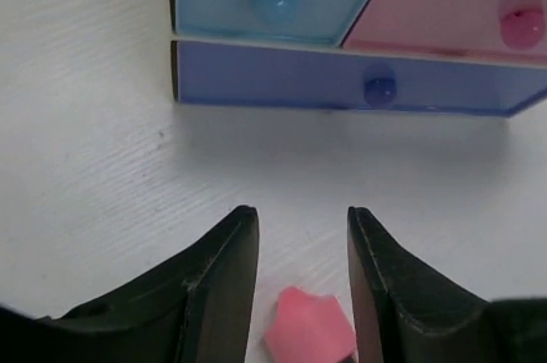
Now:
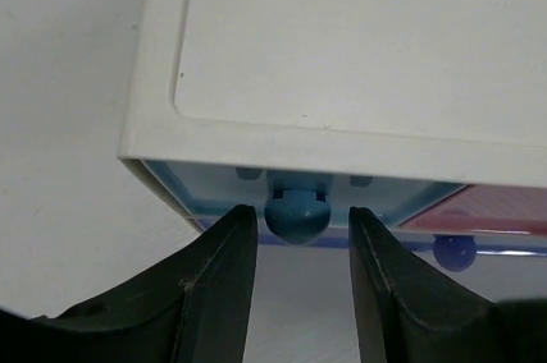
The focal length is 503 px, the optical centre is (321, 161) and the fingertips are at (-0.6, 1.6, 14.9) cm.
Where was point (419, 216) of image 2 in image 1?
[355, 25]
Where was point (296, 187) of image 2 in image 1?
out of view
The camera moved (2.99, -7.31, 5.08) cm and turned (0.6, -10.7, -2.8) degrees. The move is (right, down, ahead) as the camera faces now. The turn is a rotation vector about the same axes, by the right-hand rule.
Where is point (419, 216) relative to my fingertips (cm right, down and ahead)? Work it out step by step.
Match in image 1: (355, 25)
Lens distortion: small
Without the rotation = (355, 25) rotated by (-0.6, 10.7, 2.8) degrees = (458, 31)
Shift in y = 31 - 216 = -185 px
Pixels from centre = 31 - 161 = -130 px
Depth = (focal length · move down - pixels from centre · move ahead) / shift = (503 · (-7.31) - (-130) · 5.08) / (-185) = (-3676.93 - (-660.4)) / (-185) = -3016.53 / (-185) = 16.3 cm
Right of the camera = (x - centre x) · depth / focal length = (419 - 321) · 16.3 / 503 = 3.2 cm
Down from the camera = (y - centre y) · depth / focal length = (216 - 161) · 16.3 / 503 = 1.8 cm
From the fingertips = (right, down, depth) - fingertips = (3.2, 1.8, 16.3) - (-0.6, 1.6, 14.9) = (3.8, 0.2, 1.4) cm
Would the fingertips close on that exact spot? maybe
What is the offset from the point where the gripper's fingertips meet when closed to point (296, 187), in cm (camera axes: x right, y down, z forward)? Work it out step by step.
Match in image 1: out of view, so can't triangulate
Depth ≈ 13.6 cm
Right of the camera = (x - centre x) · depth / focal length = (296 - 321) · 13.6 / 503 = -0.7 cm
Down from the camera = (y - centre y) · depth / focal length = (187 - 161) · 13.6 / 503 = 0.7 cm
From the fingertips = (right, down, depth) - fingertips = (-0.7, 0.7, 13.6) - (-0.6, 1.6, 14.9) = (-0.1, -0.9, -1.3) cm
Would the fingertips close on that exact spot? maybe
